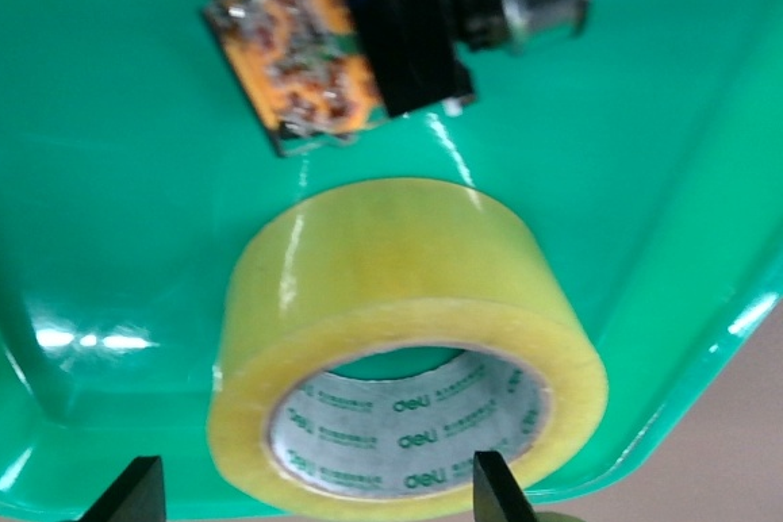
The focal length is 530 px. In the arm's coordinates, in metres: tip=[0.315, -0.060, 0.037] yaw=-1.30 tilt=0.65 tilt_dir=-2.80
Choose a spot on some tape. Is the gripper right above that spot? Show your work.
Tape: at (391, 288)
Where the gripper would land: (319, 354)
Offset right in the picture ≈ 0.020 m
Offset up in the picture ≈ 0.070 m
Picture right, in the arm's axes = (cos(yaw), sin(yaw)) = (cos(-1.30), sin(-1.30)) = (0.267, -0.964)
Picture up, in the arm's axes = (-sin(yaw), cos(yaw)) = (0.964, 0.267)
Move = offset right × picture right + offset up × picture up = 0.020 × (0.267, -0.964) + 0.070 × (0.964, 0.267) = (0.073, -0.001) m
Goal = tip + move = (0.315, -0.060) + (0.073, -0.001) = (0.388, -0.061) m
Distance to move = √(0.073² + (-0.001)²) = 0.073 m
Lined up (within 0.02 m)? 0.073 ≥ 0.02, so no
